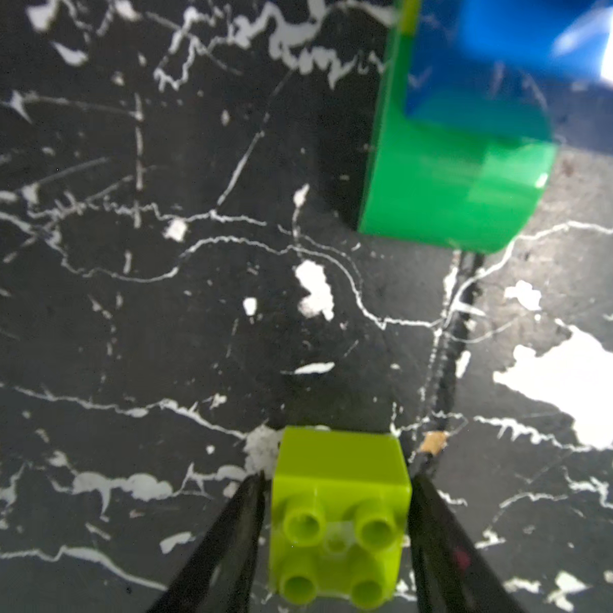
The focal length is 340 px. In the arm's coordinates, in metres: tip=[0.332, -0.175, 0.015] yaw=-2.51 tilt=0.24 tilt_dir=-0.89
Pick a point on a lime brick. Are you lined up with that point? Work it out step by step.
Lime brick: pixel (340, 510)
Going straight down, the gripper lands at: (339, 494)
Error right in the picture ≈ 0.000 m
Error up in the picture ≈ 0.009 m, ignoring height (the point only appears below the landing spot because of the viewpoint)
Picture right, in the arm's axes = (cos(yaw), sin(yaw)) = (cos(-2.51), sin(-2.51)) = (-0.807, -0.590)
Picture up, in the arm's axes = (-sin(yaw), cos(yaw)) = (0.590, -0.807)
Move = error right × picture right + error up × picture up = 0.000 × (-0.807, -0.590) + 0.009 × (0.590, -0.807) = (0.005, -0.007) m
Goal = tip + move = (0.332, -0.175) + (0.005, -0.007) = (0.337, -0.182) m
Distance to move = √(0.005² + (-0.007)²) = 0.009 m
Lined up (within 0.02 m)? 0.009 < 0.02, so yes
